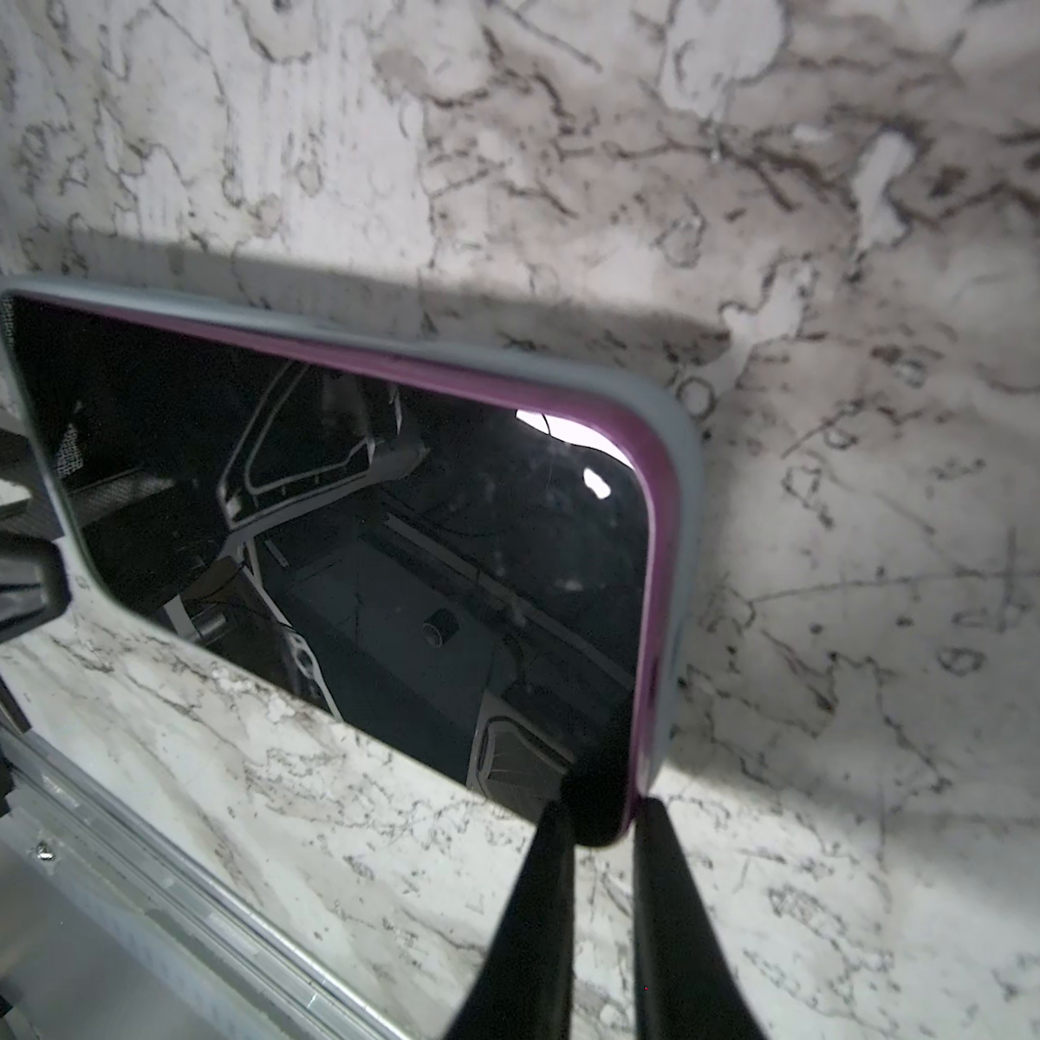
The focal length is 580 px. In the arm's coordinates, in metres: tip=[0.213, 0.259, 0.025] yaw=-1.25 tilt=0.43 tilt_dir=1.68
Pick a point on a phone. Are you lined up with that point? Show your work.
Phone: pixel (337, 503)
Spot straight below the gripper: (602, 826)
Gap right in the picture ~ -0.050 m
Gap up in the picture ~ 0.045 m
Picture right, in the arm's axes = (cos(yaw), sin(yaw)) = (cos(-1.25), sin(-1.25)) = (0.315, -0.949)
Picture up, in the arm's axes = (-sin(yaw), cos(yaw)) = (0.949, 0.315)
Move = gap right * picture right + gap up * picture up = -0.050 * (0.315, -0.949) + 0.045 * (0.949, 0.315) = (0.027, 0.062) m
New position = tip + move = (0.213, 0.259) + (0.027, 0.062) = (0.240, 0.321) m
Length of the move = sqrt(0.027**2 + 0.062**2) = 0.068 m
Lined up (within 0.02 m)? 0.068 >= 0.02, so no
